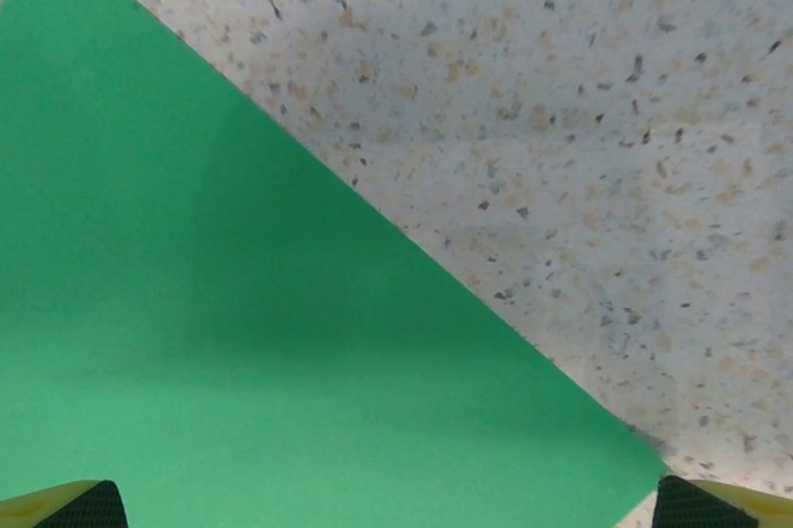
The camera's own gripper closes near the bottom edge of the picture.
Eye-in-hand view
Compared with the jaws, is the green sheet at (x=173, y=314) on the left or the right?
Answer:
left
Looking at the wrist camera feed, what's the up/down separation between the green sheet and the gripper's pointing line in mm? Roughly is fine. Use signs: + is up.
Answer:
10
Distance from the jaw tips to the green sheet along the approach axis in mm? Roughly is fine.
Answer:
50
